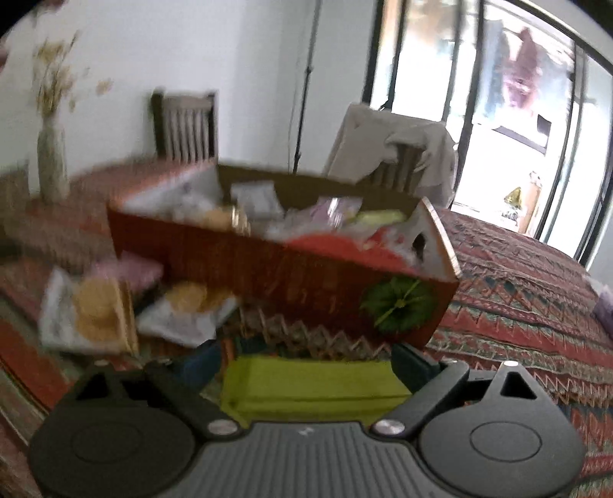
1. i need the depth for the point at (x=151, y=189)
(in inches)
Around 11.4 inches.
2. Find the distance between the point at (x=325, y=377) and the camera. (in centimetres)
Approximately 15.7 centimetres.
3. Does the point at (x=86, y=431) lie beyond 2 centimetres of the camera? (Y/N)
Y
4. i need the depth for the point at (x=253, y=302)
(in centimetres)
Somewhere near 24.1 centimetres.
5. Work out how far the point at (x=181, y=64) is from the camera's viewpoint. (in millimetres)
It's about 775 millimetres away.
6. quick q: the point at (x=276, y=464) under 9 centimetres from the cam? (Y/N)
Y
